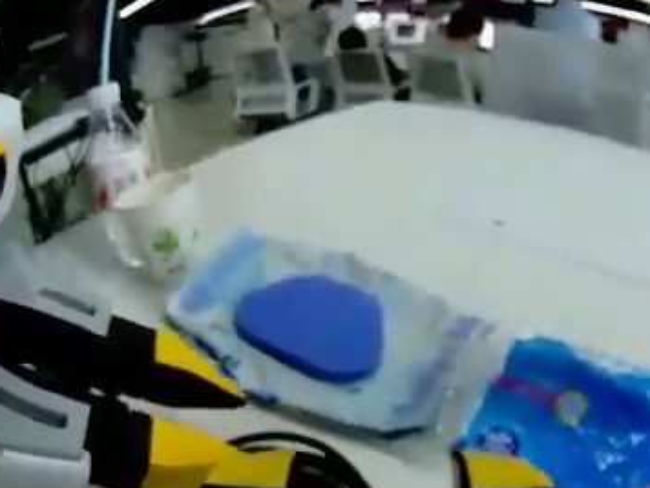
How far apart, point to point, are the crumpled blue pouch seen at (592, 426) and the plastic bottle seen at (112, 139)?
Answer: 408 mm.
Given the plastic bottle seen at (112, 139) and the flat wipes pack seen at (309, 328), return the one farther from the camera.
Answer: The plastic bottle.
Please tell me the depth of the crumpled blue pouch seen at (592, 426) as seen from the camera.
Answer: 142 mm.
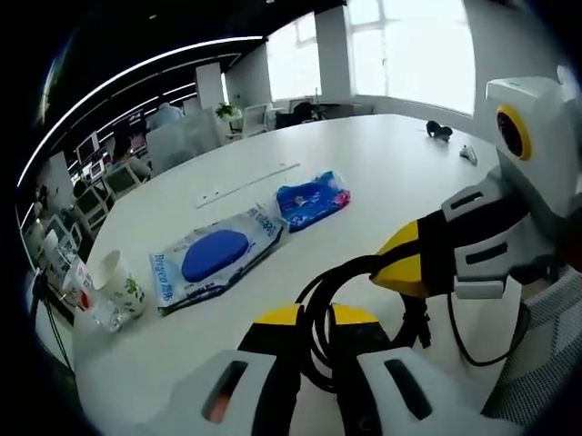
How far apart, point to point, are pixel (352, 74) and pixel (243, 231)?
Answer: 2940 mm.
Given the broad white tabletop seen at (364, 154) and pixel (336, 88), return the one farther from the camera.
Answer: Pixel (336, 88).
Please tell me the depth of pixel (293, 78) as seen from the camera.
Answer: 3016 mm.
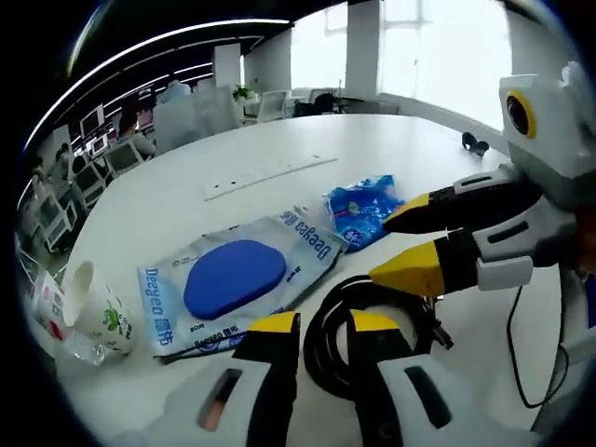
How far apart, point to point, are the white table seen at (186, 205) and the crumpled blue pouch seen at (363, 207)?
Answer: 295 mm.
Given the crumpled blue pouch seen at (363, 207) and the long white strip seen at (270, 175), return the one farther from the camera.
Answer: The long white strip.
Please tell me the depth of the white table seen at (186, 205) as seen from the camera.
Answer: 294 mm.
